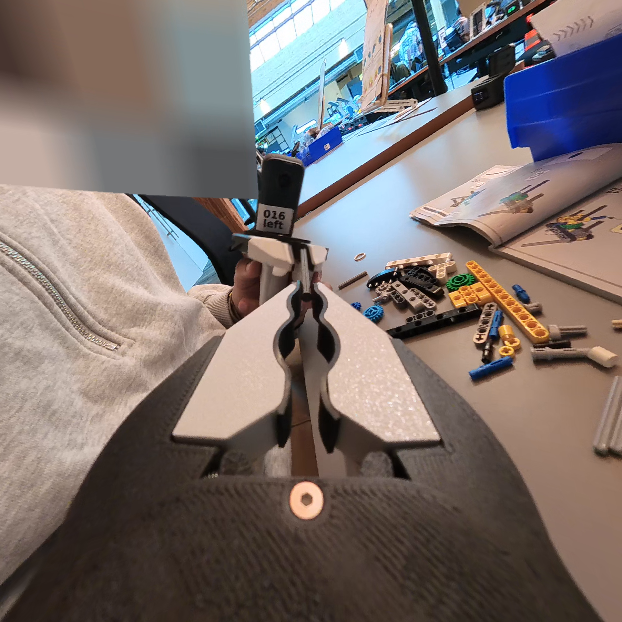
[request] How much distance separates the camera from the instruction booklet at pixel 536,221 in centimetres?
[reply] 23.6 centimetres
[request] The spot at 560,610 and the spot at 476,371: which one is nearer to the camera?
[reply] the spot at 560,610
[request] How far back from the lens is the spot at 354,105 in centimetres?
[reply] 493.5 centimetres
